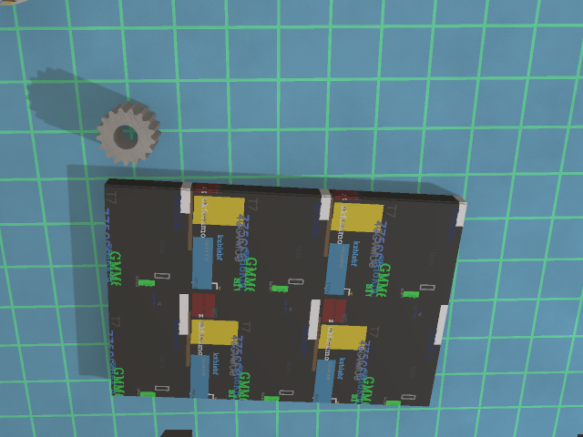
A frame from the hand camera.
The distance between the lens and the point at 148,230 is 0.35m.
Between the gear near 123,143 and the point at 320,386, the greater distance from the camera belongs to the point at 320,386.
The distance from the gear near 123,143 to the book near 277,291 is 0.13m.
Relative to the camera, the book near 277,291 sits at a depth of 0.37m.
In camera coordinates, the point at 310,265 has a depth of 0.36m.
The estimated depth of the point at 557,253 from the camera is 0.39m.
